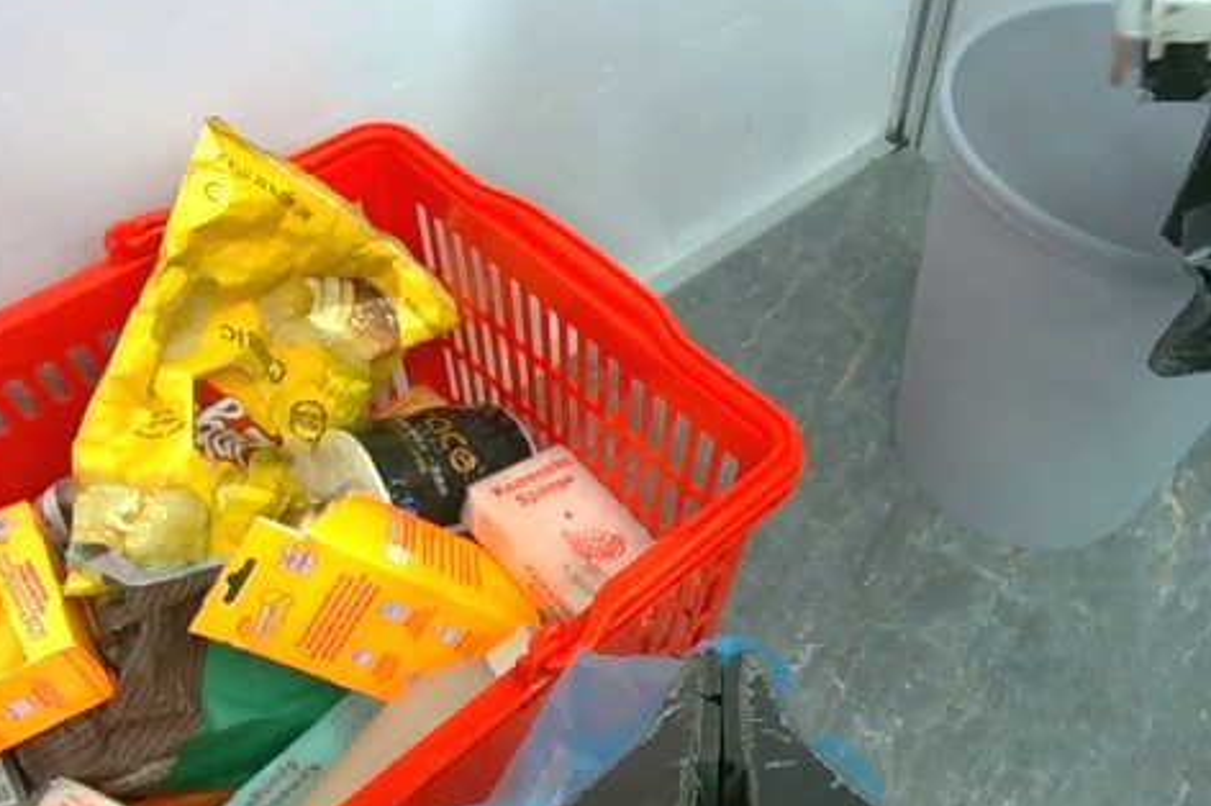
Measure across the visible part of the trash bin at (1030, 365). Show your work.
Physical span ≈ 33.4 cm
Edge pixels: (1016, 12), (1087, 541)
Span in the image = √((1087 − 1016)² + (541 − 12)²) = 534 px
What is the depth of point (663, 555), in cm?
39.6
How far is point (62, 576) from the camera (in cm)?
45.7
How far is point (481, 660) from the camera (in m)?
0.488
